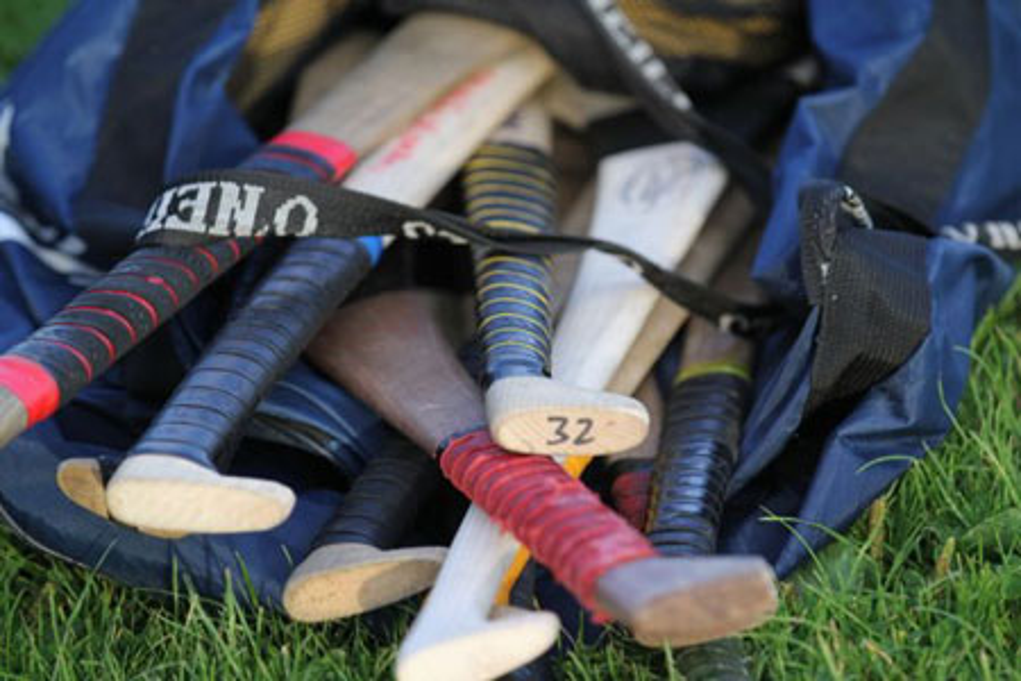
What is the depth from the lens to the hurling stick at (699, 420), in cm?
225.2
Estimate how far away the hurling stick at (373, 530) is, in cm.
217.7
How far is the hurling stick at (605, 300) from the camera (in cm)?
231.8
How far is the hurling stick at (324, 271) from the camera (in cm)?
222.4
